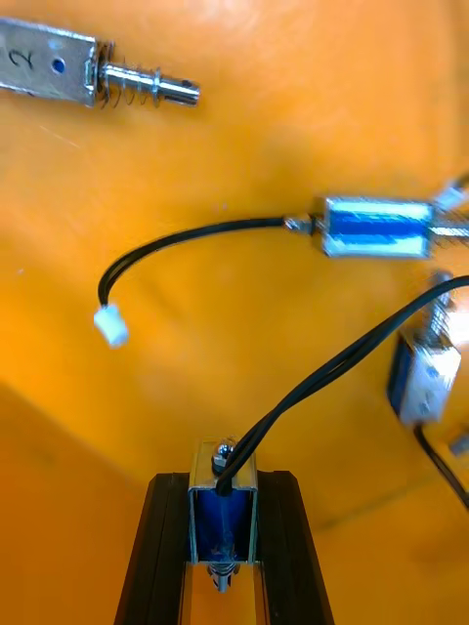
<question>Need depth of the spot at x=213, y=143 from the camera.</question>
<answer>106 millimeters</answer>
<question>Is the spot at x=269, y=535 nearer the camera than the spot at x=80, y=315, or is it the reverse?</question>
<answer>the spot at x=269, y=535</answer>
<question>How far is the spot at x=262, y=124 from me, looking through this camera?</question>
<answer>103 millimeters</answer>
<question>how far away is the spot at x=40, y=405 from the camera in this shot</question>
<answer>150 millimeters</answer>
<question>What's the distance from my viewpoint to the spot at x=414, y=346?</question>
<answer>119 millimeters</answer>
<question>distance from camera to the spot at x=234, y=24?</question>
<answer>93 millimeters</answer>
